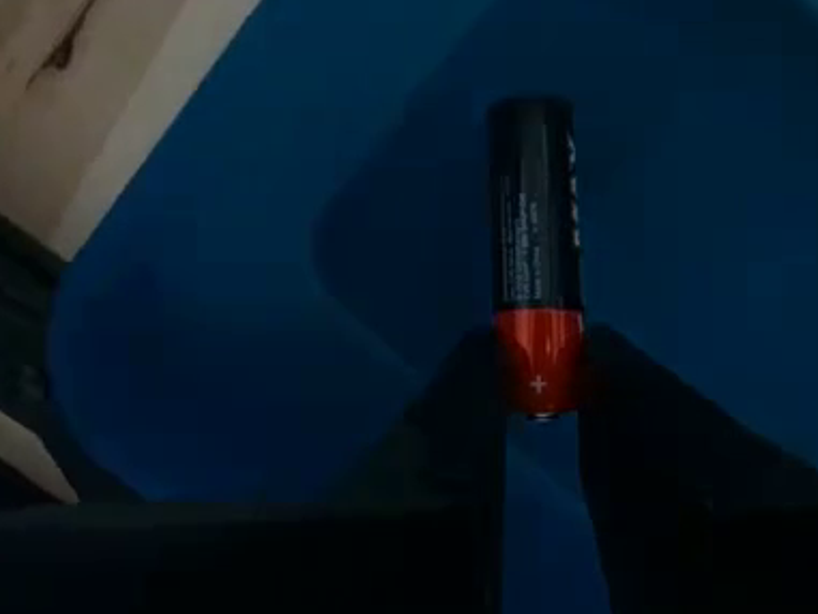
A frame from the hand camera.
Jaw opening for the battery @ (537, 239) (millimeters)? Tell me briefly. Best guess: 13 mm.
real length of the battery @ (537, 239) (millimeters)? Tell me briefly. Maybe 49 mm.
